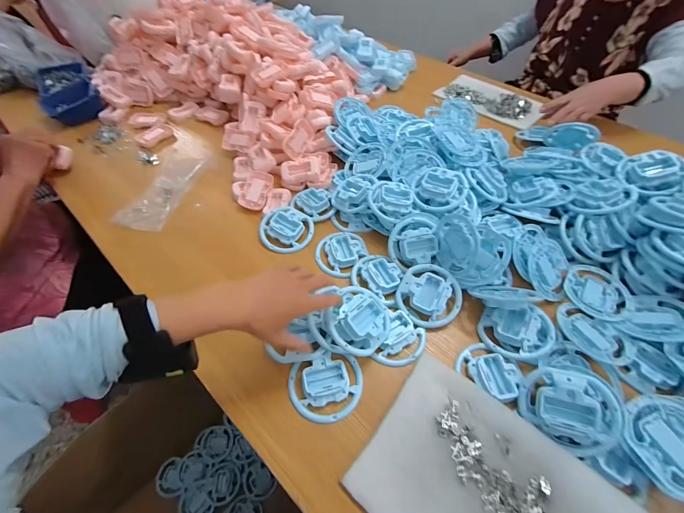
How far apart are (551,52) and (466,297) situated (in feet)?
3.262

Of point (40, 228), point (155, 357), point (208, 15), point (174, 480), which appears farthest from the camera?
point (174, 480)

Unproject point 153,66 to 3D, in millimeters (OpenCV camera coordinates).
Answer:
(-546, -551, 848)

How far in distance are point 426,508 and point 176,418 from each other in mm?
879

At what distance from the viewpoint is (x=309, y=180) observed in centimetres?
65.0

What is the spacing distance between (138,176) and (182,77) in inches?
13.66

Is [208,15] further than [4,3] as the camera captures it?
No

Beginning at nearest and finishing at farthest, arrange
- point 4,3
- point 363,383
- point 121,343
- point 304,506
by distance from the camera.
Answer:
point 121,343 < point 304,506 < point 363,383 < point 4,3

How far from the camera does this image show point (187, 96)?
890 mm

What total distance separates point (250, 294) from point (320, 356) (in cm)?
16.5

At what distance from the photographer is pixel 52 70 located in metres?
0.873

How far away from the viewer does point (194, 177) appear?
65.8cm

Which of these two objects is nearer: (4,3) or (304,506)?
(304,506)

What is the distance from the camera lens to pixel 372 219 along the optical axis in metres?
0.582

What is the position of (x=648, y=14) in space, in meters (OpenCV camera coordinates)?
(0.838, -0.663, 0.803)

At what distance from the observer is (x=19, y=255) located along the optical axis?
2.016 ft

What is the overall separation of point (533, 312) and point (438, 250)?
0.573 ft

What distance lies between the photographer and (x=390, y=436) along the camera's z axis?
377 millimetres

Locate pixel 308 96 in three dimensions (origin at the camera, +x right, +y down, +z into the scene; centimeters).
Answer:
(-8.0, -38.6, 70.4)

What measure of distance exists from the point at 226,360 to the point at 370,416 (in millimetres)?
225

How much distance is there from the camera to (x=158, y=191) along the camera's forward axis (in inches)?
25.69

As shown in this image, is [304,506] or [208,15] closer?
[304,506]

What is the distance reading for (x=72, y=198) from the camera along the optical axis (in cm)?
61.4
